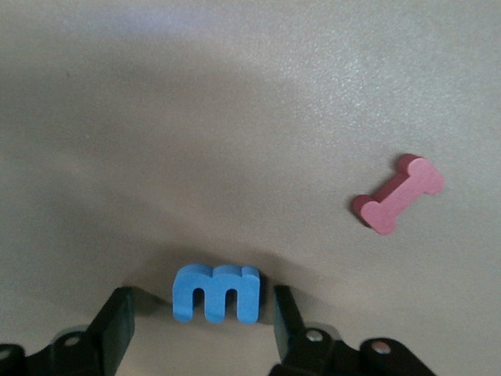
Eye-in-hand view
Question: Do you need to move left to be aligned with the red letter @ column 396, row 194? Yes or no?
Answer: No.

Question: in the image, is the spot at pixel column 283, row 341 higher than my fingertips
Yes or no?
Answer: No.

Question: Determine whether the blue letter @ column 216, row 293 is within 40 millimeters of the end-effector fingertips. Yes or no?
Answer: Yes.

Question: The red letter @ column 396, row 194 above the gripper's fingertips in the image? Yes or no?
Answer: Yes.

